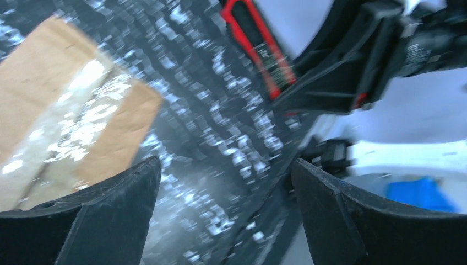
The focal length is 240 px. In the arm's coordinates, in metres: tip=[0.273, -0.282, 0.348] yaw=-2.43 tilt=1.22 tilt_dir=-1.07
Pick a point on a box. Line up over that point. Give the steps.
Box: pixel (78, 109)
Going straight down, the gripper lands at: (137, 189)
Gap right in the image ≈ -0.092 m
Gap up in the image ≈ 0.058 m
Image right, in the arm's axes = (cos(yaw), sin(yaw)) = (cos(-2.43), sin(-2.43)) = (-0.757, -0.653)
Image up, in the arm's axes = (-sin(yaw), cos(yaw)) = (0.653, -0.757)
Move = gap right × image right + gap up × image up = -0.092 × (-0.757, -0.653) + 0.058 × (0.653, -0.757) = (0.108, 0.016) m
Goal = tip + move = (0.273, -0.282) + (0.108, 0.016) = (0.381, -0.266) m
Length of the move = √(0.108² + 0.016²) = 0.109 m
Already lined up (within 0.02 m)? 0.109 ≥ 0.02, so no
